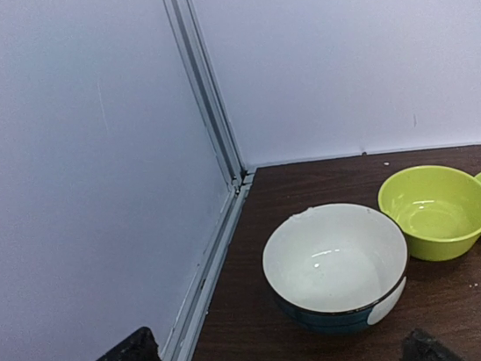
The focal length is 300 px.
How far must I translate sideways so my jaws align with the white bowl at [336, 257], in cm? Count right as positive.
+5.2
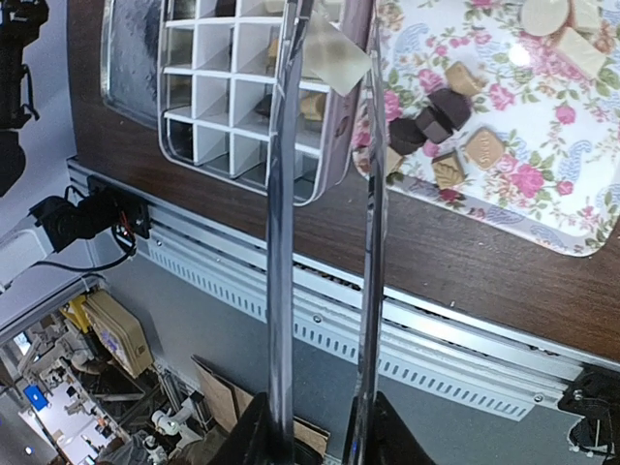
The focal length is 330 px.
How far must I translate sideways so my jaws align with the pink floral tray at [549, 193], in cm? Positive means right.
+17.3
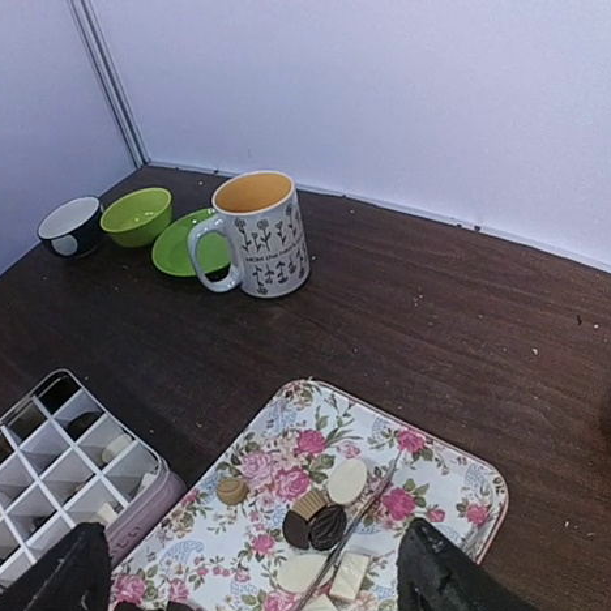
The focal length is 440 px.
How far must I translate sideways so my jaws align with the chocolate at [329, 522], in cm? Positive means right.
+6.0
